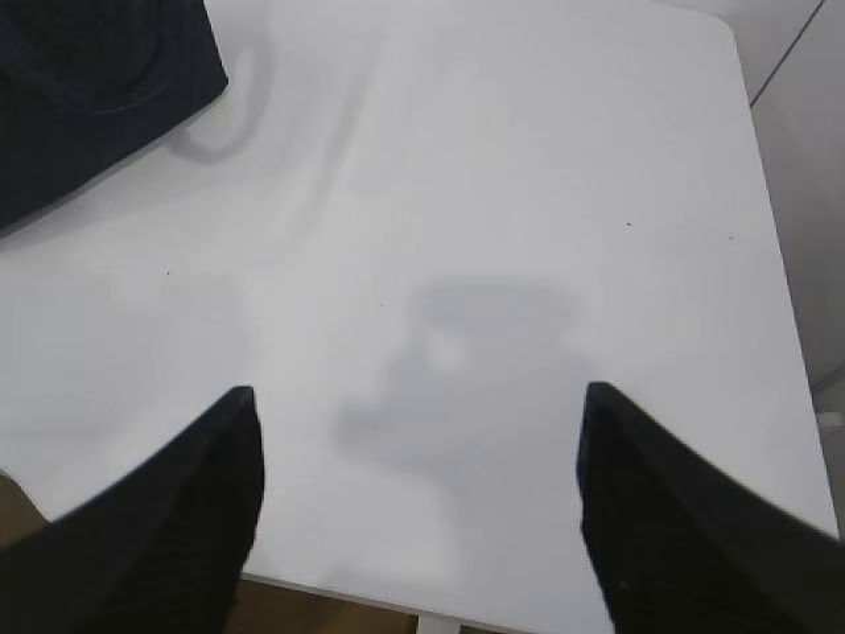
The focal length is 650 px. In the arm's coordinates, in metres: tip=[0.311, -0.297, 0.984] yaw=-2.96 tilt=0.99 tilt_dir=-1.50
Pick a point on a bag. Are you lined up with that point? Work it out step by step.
Bag: at (101, 75)
Going straight down, the gripper lands at: (336, 593)
Offset right in the image ≈ -0.142 m
Offset up in the image ≈ 0.240 m
Image right, in the arm's axes = (cos(yaw), sin(yaw)) = (cos(-2.96), sin(-2.96)) = (-0.984, -0.181)
Image up, in the arm's axes = (-sin(yaw), cos(yaw)) = (0.181, -0.984)
Move = offset right × image right + offset up × image up = -0.142 × (-0.984, -0.181) + 0.240 × (0.181, -0.984) = (0.183, -0.210) m
New position = tip + move = (0.311, -0.297) + (0.183, -0.210) = (0.494, -0.507) m
Length of the move = √(0.183² + (-0.210)²) = 0.279 m
Lined up (within 0.02 m)? 0.279 ≥ 0.02, so no
